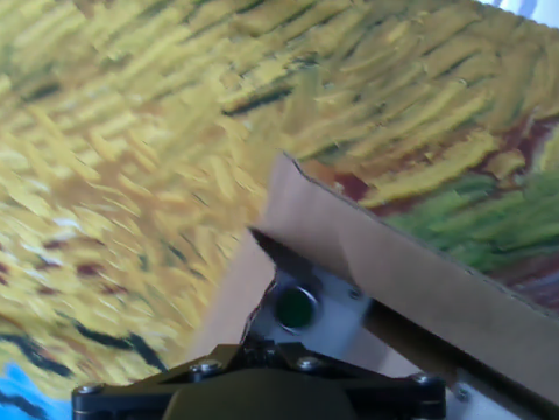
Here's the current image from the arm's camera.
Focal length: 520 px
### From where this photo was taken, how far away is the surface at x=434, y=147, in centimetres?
Roughly 38.7 cm from the viewpoint.

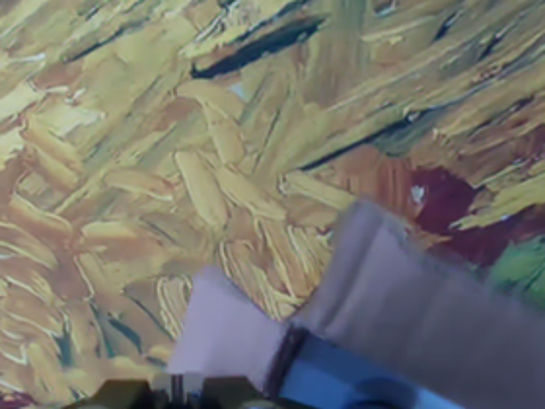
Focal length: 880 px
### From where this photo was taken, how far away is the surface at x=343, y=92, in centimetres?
Roughly 37.5 cm from the viewpoint.

